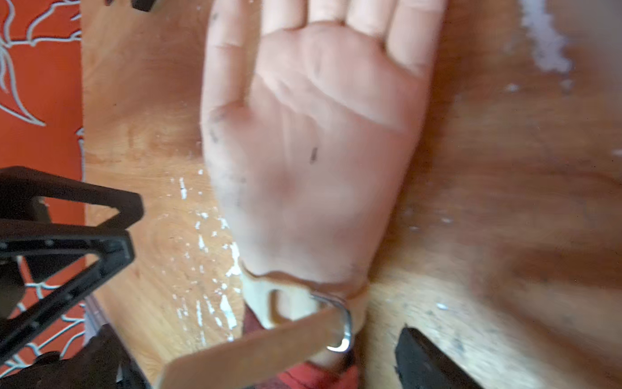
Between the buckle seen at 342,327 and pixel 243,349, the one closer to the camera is pixel 243,349.
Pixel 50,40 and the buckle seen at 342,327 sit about 0.803 m from each other.
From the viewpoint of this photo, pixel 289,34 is 0.122 m away.
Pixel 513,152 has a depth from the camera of 0.110 m.
